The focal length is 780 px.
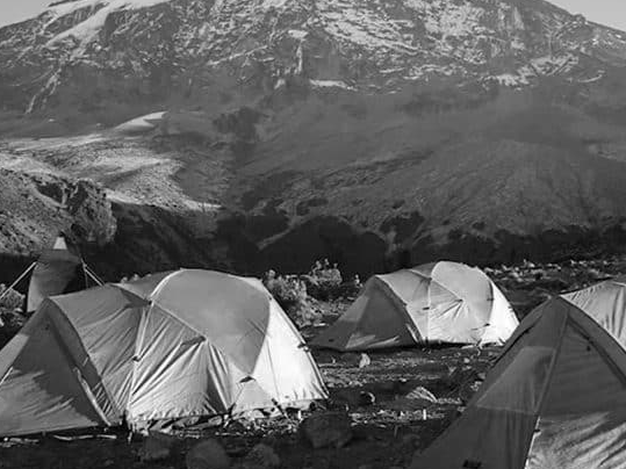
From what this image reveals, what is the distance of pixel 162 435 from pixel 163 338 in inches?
60.9

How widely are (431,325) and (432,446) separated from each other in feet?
29.6

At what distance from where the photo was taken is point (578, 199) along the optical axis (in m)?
78.6

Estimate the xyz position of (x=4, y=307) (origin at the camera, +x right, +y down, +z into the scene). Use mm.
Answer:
(-8954, 2103, 22606)

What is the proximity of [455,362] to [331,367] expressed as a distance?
7.52 feet

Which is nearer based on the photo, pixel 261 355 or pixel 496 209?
pixel 261 355

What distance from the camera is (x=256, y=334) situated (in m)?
10.5

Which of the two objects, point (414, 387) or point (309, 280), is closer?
point (414, 387)

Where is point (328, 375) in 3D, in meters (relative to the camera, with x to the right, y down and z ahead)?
(0.26, 2.44, 13.52)

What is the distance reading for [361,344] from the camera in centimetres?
1599

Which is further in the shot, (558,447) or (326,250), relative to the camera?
(326,250)

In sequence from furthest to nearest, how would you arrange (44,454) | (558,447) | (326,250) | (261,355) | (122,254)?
(326,250) → (122,254) → (261,355) → (44,454) → (558,447)

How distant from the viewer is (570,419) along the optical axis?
7.05 metres

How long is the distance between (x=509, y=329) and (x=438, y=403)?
691cm

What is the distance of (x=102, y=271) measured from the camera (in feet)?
180

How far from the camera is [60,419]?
9.18 meters

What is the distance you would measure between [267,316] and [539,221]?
66.1 meters

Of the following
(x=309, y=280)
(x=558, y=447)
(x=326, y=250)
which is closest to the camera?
(x=558, y=447)

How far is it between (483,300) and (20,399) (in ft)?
34.2

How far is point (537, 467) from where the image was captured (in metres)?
6.72

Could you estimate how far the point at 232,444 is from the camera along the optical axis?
8935 mm

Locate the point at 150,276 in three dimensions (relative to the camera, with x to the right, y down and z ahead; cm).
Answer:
(-230, 60, 1103)

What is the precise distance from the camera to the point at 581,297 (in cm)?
782
